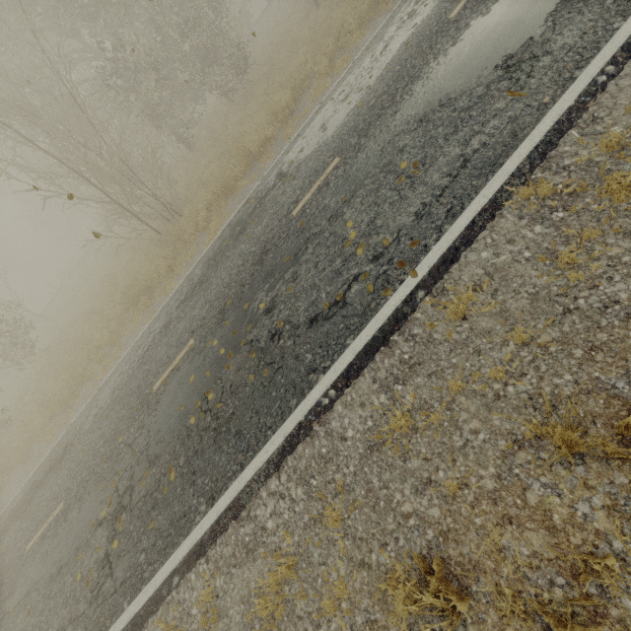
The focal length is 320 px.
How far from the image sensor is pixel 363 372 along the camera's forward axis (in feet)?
12.9

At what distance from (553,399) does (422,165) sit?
3704 millimetres

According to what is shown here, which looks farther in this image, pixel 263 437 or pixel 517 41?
pixel 517 41

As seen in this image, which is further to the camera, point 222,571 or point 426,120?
point 426,120

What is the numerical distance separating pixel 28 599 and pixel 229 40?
21.1 m

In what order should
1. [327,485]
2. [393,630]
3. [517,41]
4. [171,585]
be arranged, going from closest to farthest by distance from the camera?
[393,630] < [327,485] < [171,585] < [517,41]

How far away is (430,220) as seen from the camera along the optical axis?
4.21m

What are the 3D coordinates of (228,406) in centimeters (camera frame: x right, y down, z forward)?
(-141, 147, 509)

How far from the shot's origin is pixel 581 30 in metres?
4.07

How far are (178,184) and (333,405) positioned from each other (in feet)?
56.7

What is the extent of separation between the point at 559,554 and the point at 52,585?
8.37m

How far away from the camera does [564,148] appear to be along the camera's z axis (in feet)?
11.8

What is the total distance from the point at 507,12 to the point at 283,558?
28.0 feet

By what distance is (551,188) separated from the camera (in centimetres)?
348

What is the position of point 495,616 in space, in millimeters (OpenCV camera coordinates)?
(1219, 2040, 2137)

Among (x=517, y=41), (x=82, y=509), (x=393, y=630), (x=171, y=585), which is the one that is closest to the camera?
(x=393, y=630)

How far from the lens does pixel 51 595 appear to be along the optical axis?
580 centimetres

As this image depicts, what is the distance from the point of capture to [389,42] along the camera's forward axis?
25.7 feet

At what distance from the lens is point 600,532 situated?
2123mm

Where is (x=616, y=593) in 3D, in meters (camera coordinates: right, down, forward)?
(1.88, 1.73, 1.97)

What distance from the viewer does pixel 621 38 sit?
366 centimetres

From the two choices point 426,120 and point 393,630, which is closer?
point 393,630

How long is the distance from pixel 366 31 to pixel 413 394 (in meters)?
12.2
